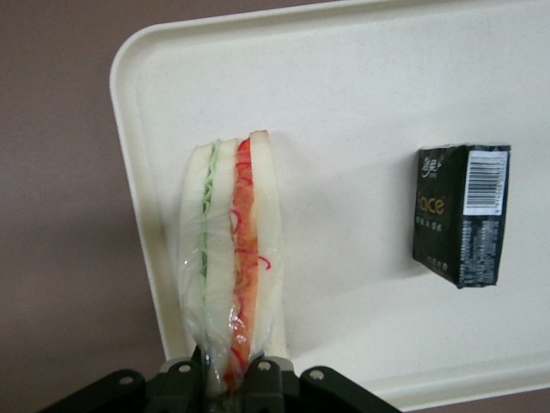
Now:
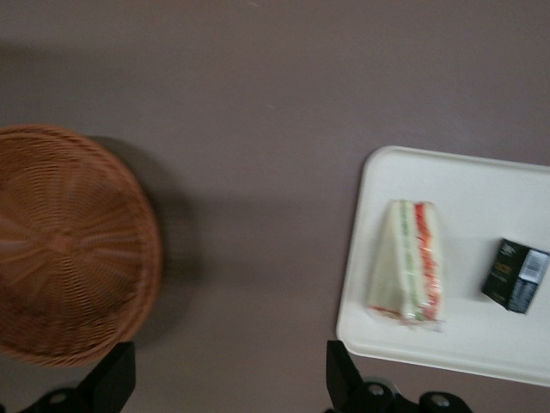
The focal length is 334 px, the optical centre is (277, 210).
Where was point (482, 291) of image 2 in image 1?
[413, 257]
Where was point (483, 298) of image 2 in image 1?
[417, 270]
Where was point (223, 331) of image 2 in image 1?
out of view
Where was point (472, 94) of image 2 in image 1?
out of view
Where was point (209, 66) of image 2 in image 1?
out of view
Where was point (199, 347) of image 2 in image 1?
out of view
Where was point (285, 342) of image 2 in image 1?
out of view
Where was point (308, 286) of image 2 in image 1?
[107, 346]
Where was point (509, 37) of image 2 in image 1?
out of view
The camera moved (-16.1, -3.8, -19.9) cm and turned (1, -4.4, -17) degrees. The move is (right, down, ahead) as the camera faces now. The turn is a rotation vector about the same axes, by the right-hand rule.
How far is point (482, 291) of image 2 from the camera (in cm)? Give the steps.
In image 1: (413, 257)
Lens distortion: small
With the camera's turn undone = (413, 257) rotated by (-1, 4.4, 17) degrees = (422, 308)
Parallax in x = 422 - 482 = -60 px
Pixels from centre = 422 - 277 = 145 px
Depth = (focal length * move right - pixels from centre * move ahead) / parallax = (334 * (-16.1) - 145 * (-19.9)) / (-60) = (-5377.4 - (-2885.5)) / (-60) = -2491.9 / (-60) = 41.5 cm
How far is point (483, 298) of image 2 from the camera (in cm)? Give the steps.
In image 1: (417, 270)
Lens distortion: small
With the camera's turn undone = (417, 270) rotated by (-1, 4.4, 17) degrees = (423, 322)
Parallax in x = 423 - 483 = -60 px
Pixels from centre = 423 - 277 = 146 px
Depth = (focal length * move right - pixels from centre * move ahead) / parallax = (334 * (-16.1) - 146 * (-19.9)) / (-60) = (-5377.4 - (-2905.4)) / (-60) = -2472 / (-60) = 41.2 cm
